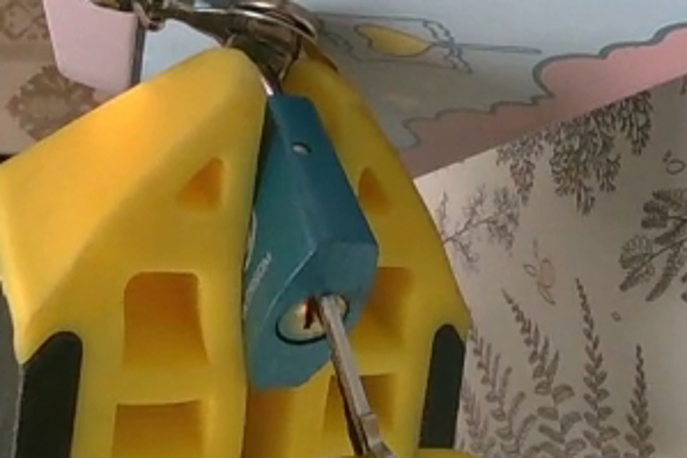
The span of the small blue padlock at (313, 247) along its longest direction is 28 mm.
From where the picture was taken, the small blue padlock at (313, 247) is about 92 mm away.
